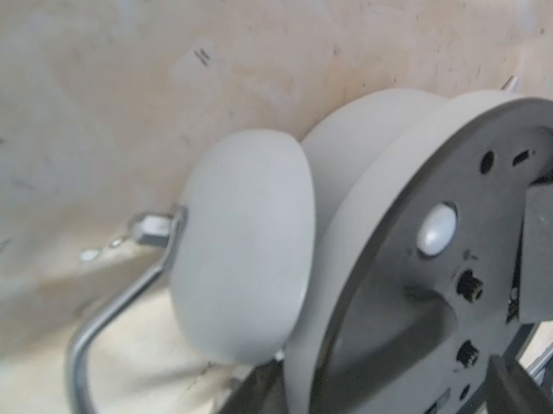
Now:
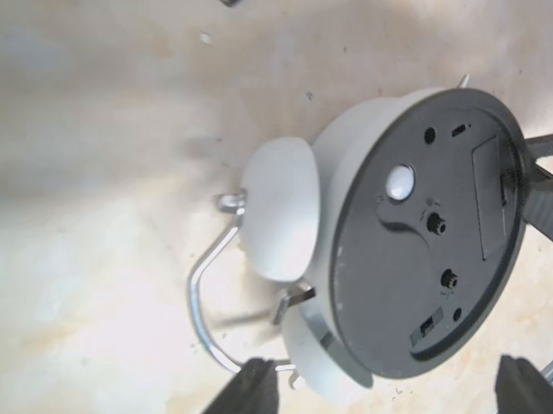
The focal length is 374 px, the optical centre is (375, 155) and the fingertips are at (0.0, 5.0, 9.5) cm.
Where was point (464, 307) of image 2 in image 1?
[475, 381]
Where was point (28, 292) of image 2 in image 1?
out of view
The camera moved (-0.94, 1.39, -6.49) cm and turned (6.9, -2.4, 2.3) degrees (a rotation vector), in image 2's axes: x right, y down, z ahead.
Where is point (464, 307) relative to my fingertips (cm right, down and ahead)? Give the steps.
Same point in image 1: (475, 381)
Lens distortion: small
Without the rotation = (475, 381) rotated by (-6.9, 2.4, -2.3) degrees = (512, 446)
Disparity in y = 446 - 307 = 139 px
Pixels from centre = 446 - 155 = 291 px
Depth = (focal length * move down - pixels from centre * move ahead) / disparity = (374 * 1.39 - 291 * (-6.49)) / 139 = (519.86 - (-1888.59)) / 139 = 2408.45 / 139 = 17.3 cm
Right of the camera: about 4.1 cm
Down from the camera: about 6.5 cm
From the fingertips = (right, down, depth) - fingertips = (4.1, 6.5, 17.3) - (0.0, 5.0, 9.5) = (4.1, 1.5, 7.8) cm
Between the fingers? no
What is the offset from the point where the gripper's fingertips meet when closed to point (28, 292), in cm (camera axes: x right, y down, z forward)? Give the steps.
Same point in image 1: out of view, so can't triangulate
Estimated depth: about 11.4 cm
Right of the camera: about -10.6 cm
Down from the camera: about 3.9 cm
From the fingertips = (right, down, depth) - fingertips = (-10.6, 3.9, 11.4) - (0.0, 5.0, 9.5) = (-10.6, -1.1, 1.9) cm
Between the fingers? no
